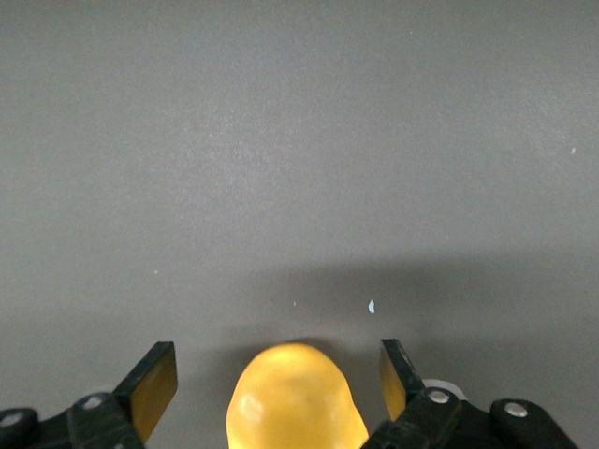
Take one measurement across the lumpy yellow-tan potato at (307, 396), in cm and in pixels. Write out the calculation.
Real span ≈ 6.0 cm
Endpoints: (232, 396), (352, 396)
Span in pixels = 352 - 232 = 120 px
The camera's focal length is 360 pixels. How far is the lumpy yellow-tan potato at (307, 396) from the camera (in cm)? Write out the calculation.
Distance from the camera = focal length × real span / span in pixels = 360 × 6.0 / 120 = 18.0 cm
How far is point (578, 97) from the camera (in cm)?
20.1
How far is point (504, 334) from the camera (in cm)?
20.5
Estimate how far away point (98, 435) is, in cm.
8.5
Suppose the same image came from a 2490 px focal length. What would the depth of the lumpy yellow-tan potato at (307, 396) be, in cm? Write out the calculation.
Distance from the camera = focal length × real span / span in pixels = 2490 × 6.0 / 120 = 124.5 cm
